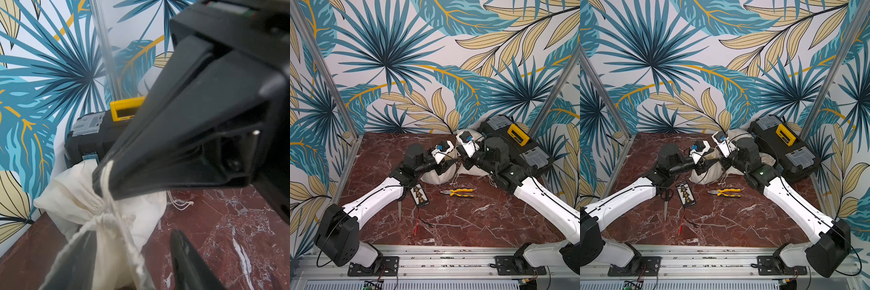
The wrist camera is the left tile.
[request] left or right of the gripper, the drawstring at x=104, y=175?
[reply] Left.
